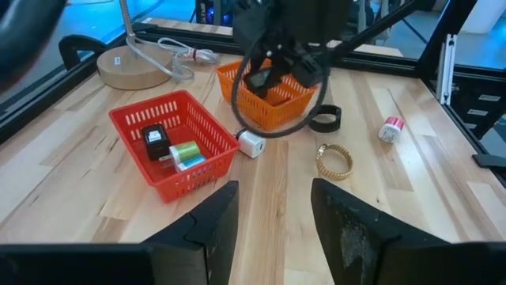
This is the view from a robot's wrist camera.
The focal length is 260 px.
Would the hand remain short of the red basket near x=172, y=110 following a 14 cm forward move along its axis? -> Yes
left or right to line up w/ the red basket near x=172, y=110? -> Left
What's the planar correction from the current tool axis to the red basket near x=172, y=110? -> Left by 13.6 cm, down by 2.9 cm
